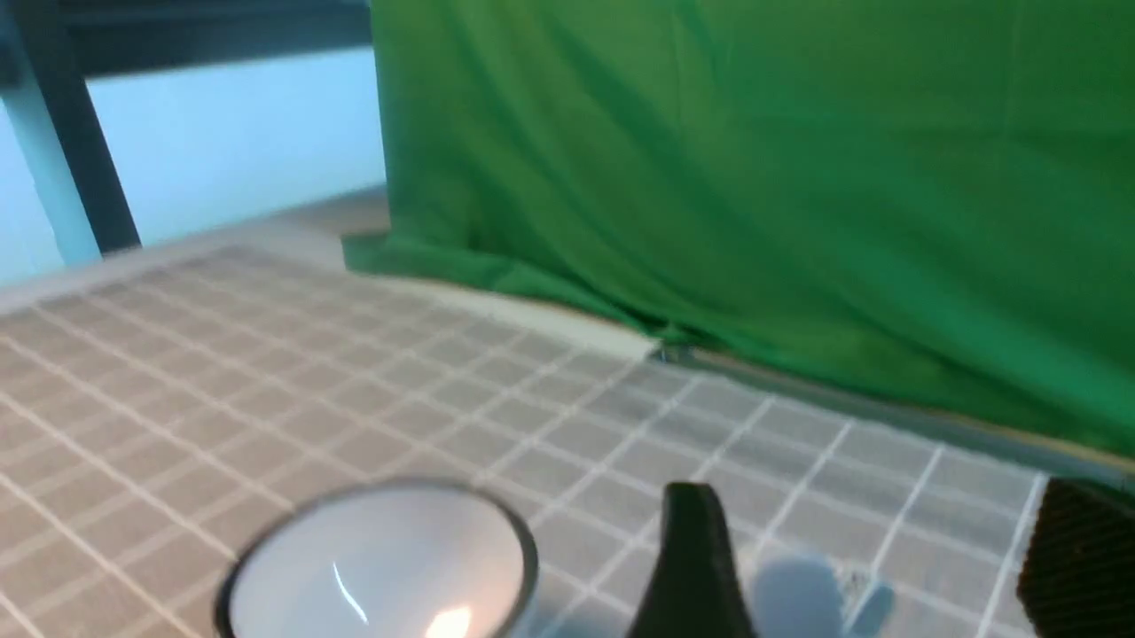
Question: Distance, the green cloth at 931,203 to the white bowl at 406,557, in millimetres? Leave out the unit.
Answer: 335

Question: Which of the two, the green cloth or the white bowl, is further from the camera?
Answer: green cloth

